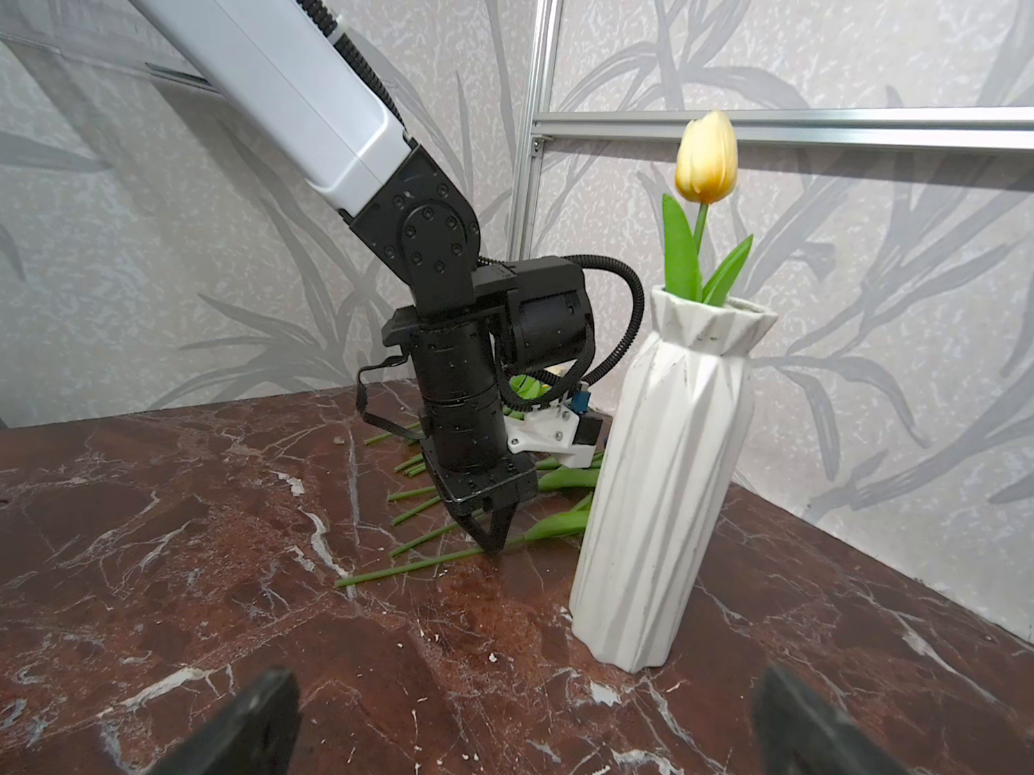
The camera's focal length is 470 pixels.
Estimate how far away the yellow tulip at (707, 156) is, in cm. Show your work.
Physical size ≈ 3.3 cm
Opposite edges: (678, 153), (737, 160)
Size in pixels = √((737 − 678)² + (160 − 153)²) = 59 px
Depth = focal length × physical size / size in pixels = 470 × 3.3 / 59 = 26.3 cm
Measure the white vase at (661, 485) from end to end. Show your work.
Physical size ≈ 23.8 cm
Opposite edges: (607, 662), (716, 307)
Size in pixels = √((716 − 607)² + (662 − 307)²) = 371 px
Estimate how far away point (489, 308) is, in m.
0.310
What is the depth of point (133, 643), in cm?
29.9
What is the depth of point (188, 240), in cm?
59.1
